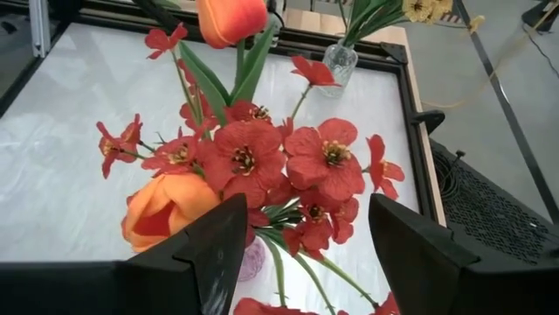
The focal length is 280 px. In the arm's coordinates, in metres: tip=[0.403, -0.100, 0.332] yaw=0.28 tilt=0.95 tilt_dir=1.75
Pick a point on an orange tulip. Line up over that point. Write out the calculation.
Orange tulip: at (177, 197)
Where the gripper would land: (290, 245)
Error right in the image ≈ -0.049 m
Error up in the image ≈ -0.003 m
Image right, in the arm's axes = (cos(yaw), sin(yaw)) = (cos(0.28), sin(0.28)) = (0.961, 0.276)
Image up, in the arm's axes = (-sin(yaw), cos(yaw)) = (-0.276, 0.961)
Move = error right × image right + error up × image up = -0.049 × (0.961, 0.276) + (-0.003) × (-0.276, 0.961) = (-0.046, -0.016) m
New position = tip + move = (0.403, -0.100) + (-0.046, -0.016) = (0.357, -0.116) m
Distance to move = √((-0.046)² + (-0.016)²) = 0.049 m
Lined up before the move (within 0.02 m)? 0.049 ≥ 0.02, so no
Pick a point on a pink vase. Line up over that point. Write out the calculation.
Pink vase: at (258, 255)
Where the gripper would land: (290, 245)
Error right in the image ≈ -0.001 m
Error up in the image ≈ 0.063 m (measured in the arm's xy plane; from this camera angle, the point appears below the landing spot)
Image right, in the arm's axes = (cos(yaw), sin(yaw)) = (cos(0.28), sin(0.28)) = (0.961, 0.276)
Image up, in the arm's axes = (-sin(yaw), cos(yaw)) = (-0.276, 0.961)
Move = error right × image right + error up × image up = -0.001 × (0.961, 0.276) + 0.063 × (-0.276, 0.961) = (-0.018, 0.060) m
New position = tip + move = (0.403, -0.100) + (-0.018, 0.060) = (0.385, -0.040) m
Distance to move = √((-0.018)² + 0.060²) = 0.063 m
Lined up before the move (within 0.02 m)? 0.063 ≥ 0.02, so no
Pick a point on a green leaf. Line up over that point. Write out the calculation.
Green leaf: at (255, 59)
Where the gripper would land: (290, 245)
Error right in the image ≈ -0.027 m
Error up in the image ≈ 0.094 m
Image right, in the arm's axes = (cos(yaw), sin(yaw)) = (cos(0.28), sin(0.28)) = (0.961, 0.276)
Image up, in the arm's axes = (-sin(yaw), cos(yaw)) = (-0.276, 0.961)
Move = error right × image right + error up × image up = -0.027 × (0.961, 0.276) + 0.094 × (-0.276, 0.961) = (-0.052, 0.083) m
New position = tip + move = (0.403, -0.100) + (-0.052, 0.083) = (0.351, -0.017) m
Distance to move = √((-0.052)² + 0.083²) = 0.098 m
Lined up before the move (within 0.02 m)? 0.098 ≥ 0.02, so no
